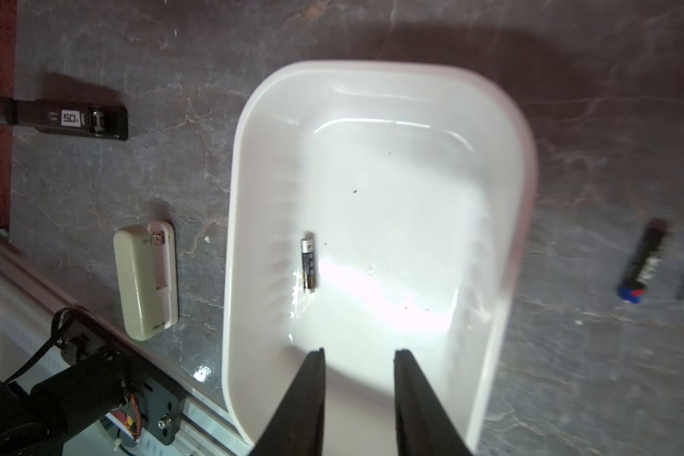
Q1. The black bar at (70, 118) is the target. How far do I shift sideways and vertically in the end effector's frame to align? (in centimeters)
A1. 27.2 cm to the left / 4.5 cm up

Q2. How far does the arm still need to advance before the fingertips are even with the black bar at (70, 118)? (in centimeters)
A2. 20.3 cm

